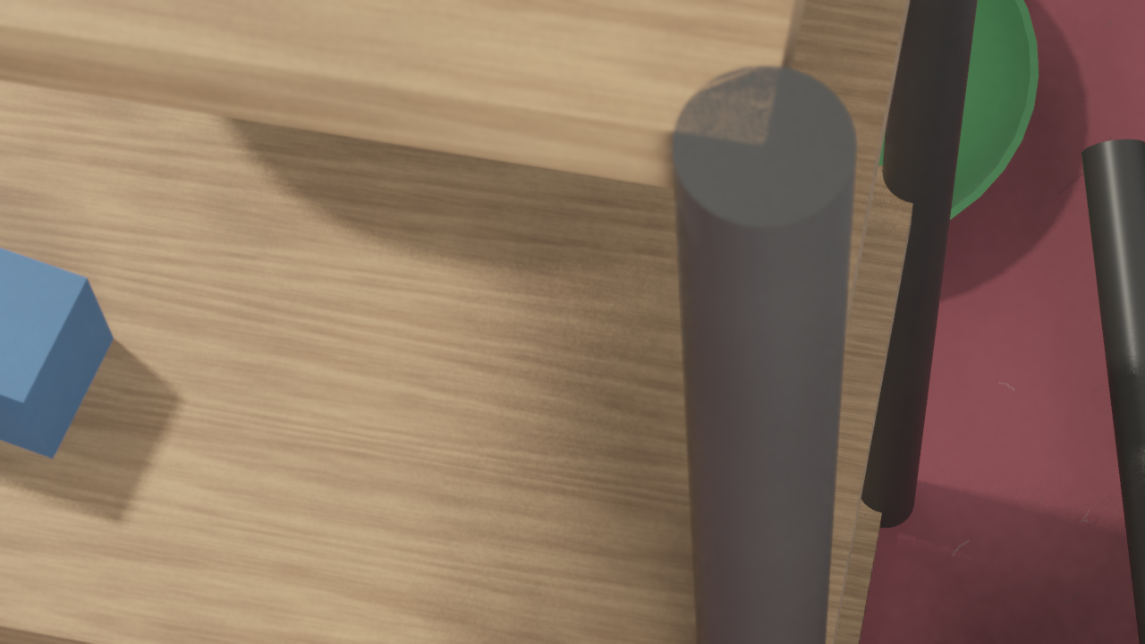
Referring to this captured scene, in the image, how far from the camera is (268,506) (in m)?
0.581

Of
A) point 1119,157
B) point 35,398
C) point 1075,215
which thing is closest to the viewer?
point 35,398

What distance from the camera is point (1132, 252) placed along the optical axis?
974 millimetres

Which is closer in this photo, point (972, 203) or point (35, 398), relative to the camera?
point (35, 398)

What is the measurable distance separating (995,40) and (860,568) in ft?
0.701

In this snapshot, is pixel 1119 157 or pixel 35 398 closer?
pixel 35 398

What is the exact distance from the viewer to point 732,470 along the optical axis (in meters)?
0.405

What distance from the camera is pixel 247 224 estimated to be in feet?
1.994

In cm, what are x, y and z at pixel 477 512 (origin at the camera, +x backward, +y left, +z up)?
(-57.8, 1.8, -3.6)

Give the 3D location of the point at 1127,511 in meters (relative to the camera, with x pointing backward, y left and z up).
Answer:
(-0.960, -0.175, -0.060)

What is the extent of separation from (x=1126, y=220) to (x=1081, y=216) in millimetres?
159

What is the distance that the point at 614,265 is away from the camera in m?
0.599

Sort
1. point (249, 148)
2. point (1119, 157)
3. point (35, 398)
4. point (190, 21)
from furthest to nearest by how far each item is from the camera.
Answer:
point (1119, 157) → point (249, 148) → point (35, 398) → point (190, 21)

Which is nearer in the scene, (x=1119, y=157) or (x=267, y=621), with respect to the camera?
(x=267, y=621)

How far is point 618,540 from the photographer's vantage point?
22.61 inches

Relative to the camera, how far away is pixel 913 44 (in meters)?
0.788

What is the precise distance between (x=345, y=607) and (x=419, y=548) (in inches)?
0.70

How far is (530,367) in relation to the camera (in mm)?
591

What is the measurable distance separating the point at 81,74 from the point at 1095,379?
0.785m

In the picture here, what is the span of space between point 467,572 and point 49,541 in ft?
0.263

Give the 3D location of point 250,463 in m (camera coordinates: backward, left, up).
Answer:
(-0.585, 0.062, -0.027)

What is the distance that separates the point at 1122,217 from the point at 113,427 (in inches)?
18.59

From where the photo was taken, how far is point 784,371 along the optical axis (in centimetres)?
37.5
